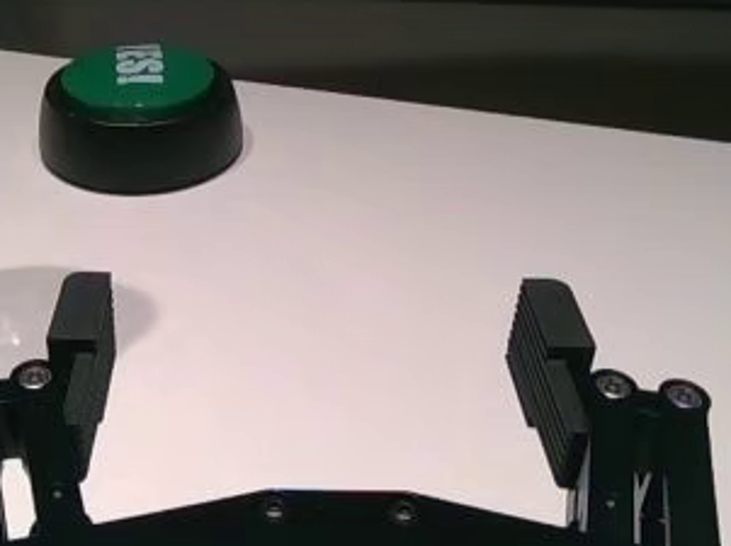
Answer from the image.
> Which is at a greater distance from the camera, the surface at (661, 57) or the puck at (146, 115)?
The surface at (661, 57).
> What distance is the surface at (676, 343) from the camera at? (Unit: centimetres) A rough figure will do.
Around 33 centimetres.
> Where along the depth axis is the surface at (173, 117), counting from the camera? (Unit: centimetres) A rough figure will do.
Around 36 centimetres.
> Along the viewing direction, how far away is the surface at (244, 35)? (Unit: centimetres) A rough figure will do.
Around 95 centimetres.
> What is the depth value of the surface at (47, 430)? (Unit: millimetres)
Around 136 millimetres.
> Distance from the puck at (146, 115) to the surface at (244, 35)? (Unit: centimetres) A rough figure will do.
Around 62 centimetres.
